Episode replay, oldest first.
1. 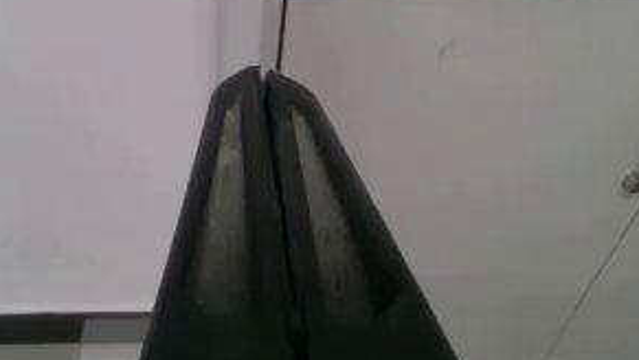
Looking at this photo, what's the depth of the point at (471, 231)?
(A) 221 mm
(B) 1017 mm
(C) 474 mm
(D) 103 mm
(C)
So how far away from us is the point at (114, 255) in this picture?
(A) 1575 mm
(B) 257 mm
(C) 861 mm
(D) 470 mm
(C)
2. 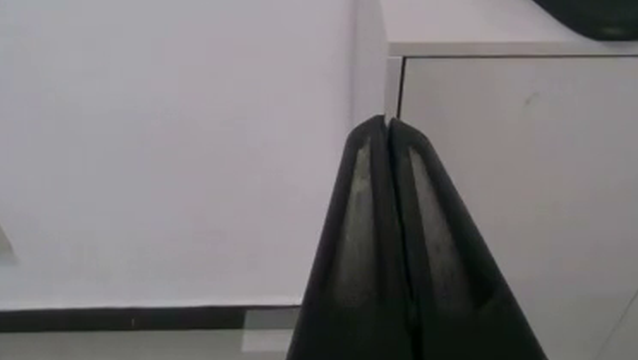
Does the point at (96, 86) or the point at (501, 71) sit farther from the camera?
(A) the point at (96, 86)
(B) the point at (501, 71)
(A)
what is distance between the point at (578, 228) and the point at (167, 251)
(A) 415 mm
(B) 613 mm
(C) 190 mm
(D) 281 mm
(B)
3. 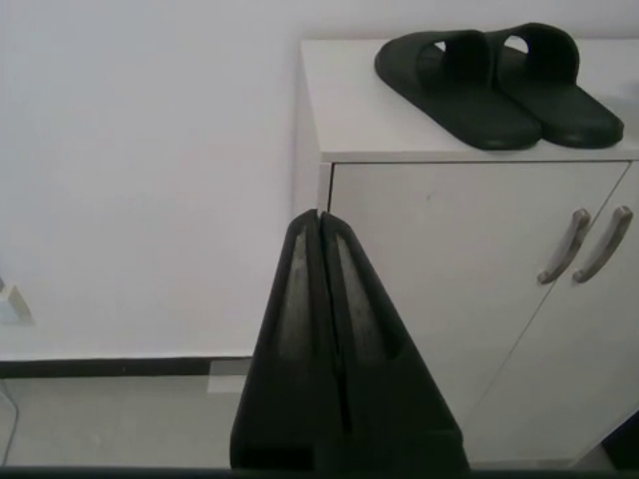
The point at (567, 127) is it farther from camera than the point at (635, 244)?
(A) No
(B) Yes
(A)
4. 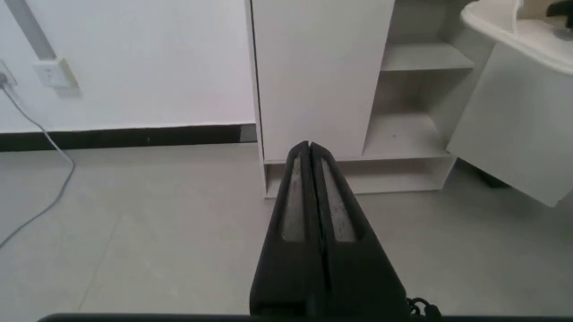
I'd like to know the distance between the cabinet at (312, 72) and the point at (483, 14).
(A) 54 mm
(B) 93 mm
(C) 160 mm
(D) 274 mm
(D)
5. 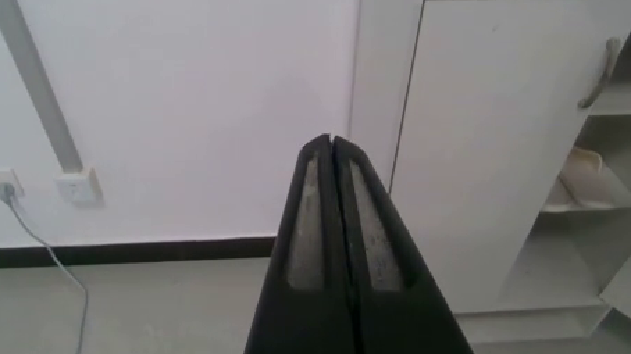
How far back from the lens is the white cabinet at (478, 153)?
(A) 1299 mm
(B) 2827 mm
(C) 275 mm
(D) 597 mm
(D)
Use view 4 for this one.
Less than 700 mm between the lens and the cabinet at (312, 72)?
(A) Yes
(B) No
(A)
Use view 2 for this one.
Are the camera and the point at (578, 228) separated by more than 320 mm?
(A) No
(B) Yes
(B)
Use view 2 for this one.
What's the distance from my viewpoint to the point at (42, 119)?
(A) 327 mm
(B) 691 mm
(B)
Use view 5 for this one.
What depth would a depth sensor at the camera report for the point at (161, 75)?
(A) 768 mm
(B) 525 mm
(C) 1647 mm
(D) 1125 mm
(A)
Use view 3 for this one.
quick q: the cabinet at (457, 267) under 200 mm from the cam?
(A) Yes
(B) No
(B)
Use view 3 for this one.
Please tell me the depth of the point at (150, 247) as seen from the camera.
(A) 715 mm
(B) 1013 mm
(A)
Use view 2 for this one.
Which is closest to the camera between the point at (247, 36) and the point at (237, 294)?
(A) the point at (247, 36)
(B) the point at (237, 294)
(A)
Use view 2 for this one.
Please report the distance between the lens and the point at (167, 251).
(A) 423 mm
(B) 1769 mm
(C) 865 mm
(C)
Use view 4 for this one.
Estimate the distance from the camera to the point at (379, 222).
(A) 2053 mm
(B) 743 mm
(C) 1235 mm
(B)
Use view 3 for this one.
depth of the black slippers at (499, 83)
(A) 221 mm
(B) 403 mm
(B)
